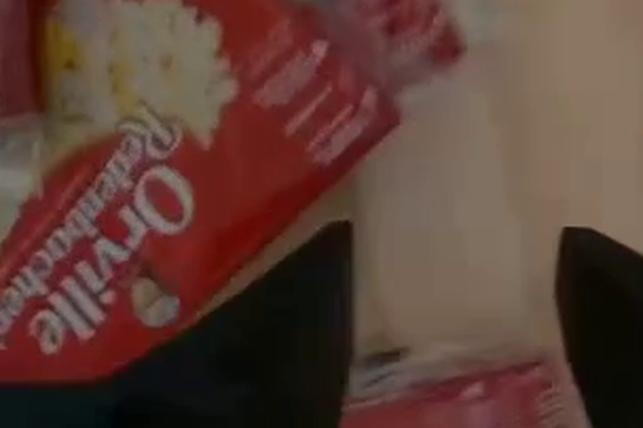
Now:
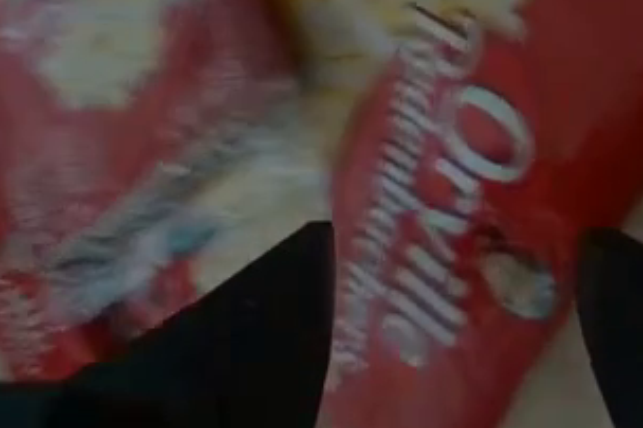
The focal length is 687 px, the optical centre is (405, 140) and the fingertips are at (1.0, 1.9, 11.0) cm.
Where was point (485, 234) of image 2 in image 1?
[140, 264]
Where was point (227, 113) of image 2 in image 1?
out of view
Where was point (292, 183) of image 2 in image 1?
out of view
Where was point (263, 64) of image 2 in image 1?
[20, 101]
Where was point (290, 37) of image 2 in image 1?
[40, 89]
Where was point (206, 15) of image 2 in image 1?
out of view
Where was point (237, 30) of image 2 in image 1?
[3, 69]
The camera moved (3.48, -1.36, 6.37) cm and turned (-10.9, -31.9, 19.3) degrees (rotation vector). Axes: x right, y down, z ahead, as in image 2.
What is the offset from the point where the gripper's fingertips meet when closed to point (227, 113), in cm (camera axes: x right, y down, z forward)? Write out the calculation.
Same point in image 1: out of view, so can't triangulate
Depth by eye ≈ 15.9 cm
Right of the camera = (x - centre x) * depth / focal length = (227 - 405) * 15.9 / 687 = -4.1 cm
Down from the camera = (y - centre y) * depth / focal length = (113 - 140) * 15.9 / 687 = -0.6 cm
Offset = (right, down, depth) - fingertips = (-4.1, -0.6, 15.9) - (1.0, 1.9, 11.0) = (-5.1, -2.5, 4.9) cm
Between the fingers? no
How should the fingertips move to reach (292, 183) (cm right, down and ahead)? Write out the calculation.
Same point in image 1: out of view, so can't triangulate
Depth by eye ≈ 15.8 cm
Right of the camera = (x - centre x) * depth / focal length = (292 - 405) * 15.8 / 687 = -2.6 cm
Down from the camera = (y - centre y) * depth / focal length = (183 - 140) * 15.8 / 687 = 1.0 cm
Offset = (right, down, depth) - fingertips = (-2.6, 1.0, 15.8) - (1.0, 1.9, 11.0) = (-3.6, -0.9, 4.8) cm
Between the fingers? no
